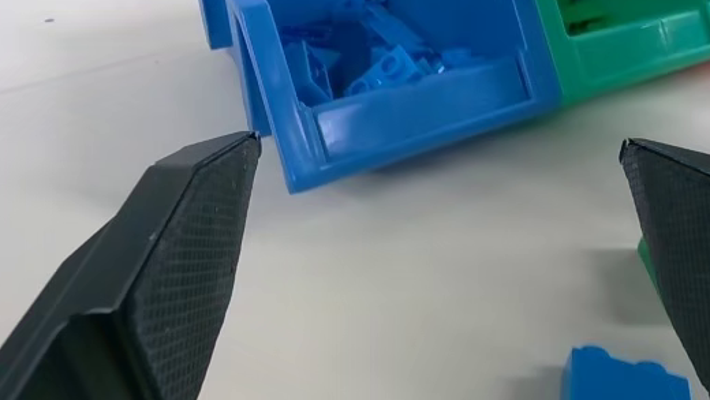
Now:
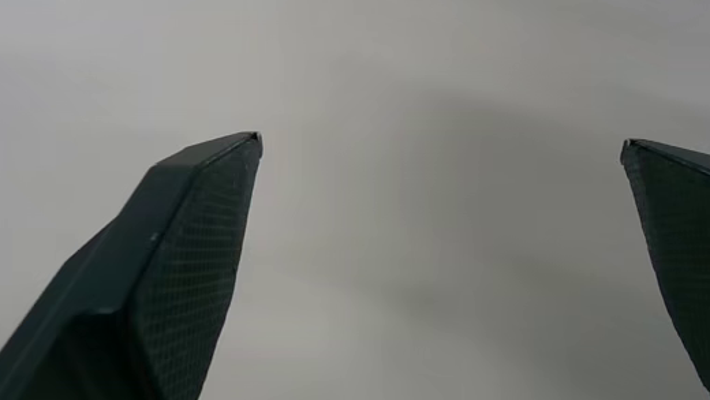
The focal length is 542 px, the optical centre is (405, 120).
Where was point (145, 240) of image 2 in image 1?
on the gripper
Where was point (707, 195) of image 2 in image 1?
on the gripper
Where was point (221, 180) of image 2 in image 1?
on the gripper
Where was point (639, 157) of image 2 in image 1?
on the gripper
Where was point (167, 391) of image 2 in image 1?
on the gripper
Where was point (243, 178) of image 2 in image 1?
on the gripper
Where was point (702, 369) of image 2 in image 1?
on the gripper
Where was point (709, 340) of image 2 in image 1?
on the gripper
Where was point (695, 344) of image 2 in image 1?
on the gripper
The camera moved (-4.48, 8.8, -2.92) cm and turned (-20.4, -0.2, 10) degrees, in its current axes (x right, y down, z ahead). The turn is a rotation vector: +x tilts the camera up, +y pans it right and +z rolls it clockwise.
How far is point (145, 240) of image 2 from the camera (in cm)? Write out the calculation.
Same point in image 1: it moves with the camera, so can't triangulate
Estimated depth ≈ 6.2 cm
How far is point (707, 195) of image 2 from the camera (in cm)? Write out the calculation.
Same point in image 1: it moves with the camera, so can't triangulate
Estimated depth ≈ 7.5 cm
